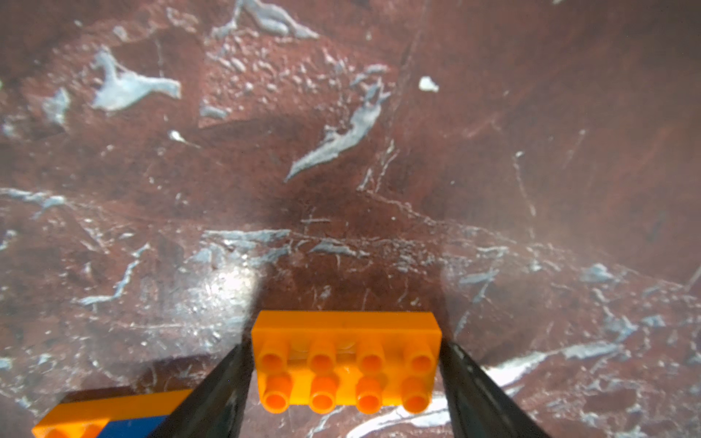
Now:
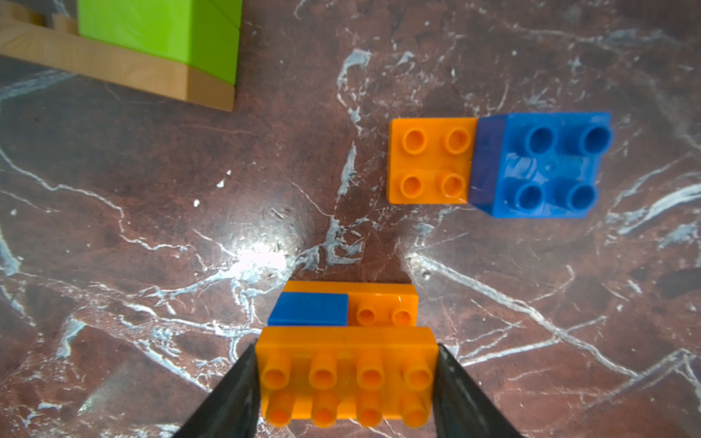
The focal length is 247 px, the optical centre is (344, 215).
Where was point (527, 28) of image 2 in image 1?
[144, 325]
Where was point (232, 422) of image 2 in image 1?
on the gripper
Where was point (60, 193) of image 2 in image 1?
out of view
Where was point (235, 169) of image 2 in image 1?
out of view
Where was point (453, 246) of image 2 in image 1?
out of view
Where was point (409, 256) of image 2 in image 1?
out of view
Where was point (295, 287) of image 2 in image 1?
out of view
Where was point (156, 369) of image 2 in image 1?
out of view
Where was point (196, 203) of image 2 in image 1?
out of view
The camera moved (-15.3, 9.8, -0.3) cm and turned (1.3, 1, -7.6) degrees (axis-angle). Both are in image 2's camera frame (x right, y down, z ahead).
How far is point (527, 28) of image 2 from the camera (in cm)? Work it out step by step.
Match in image 1: (144, 325)
Lens distortion: small, but non-square pixels can throw off triangulation
Depth ~ 9.4 cm
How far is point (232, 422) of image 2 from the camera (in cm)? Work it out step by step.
Match in image 1: it moves with the camera, so can't triangulate
Depth ~ 7.0 cm
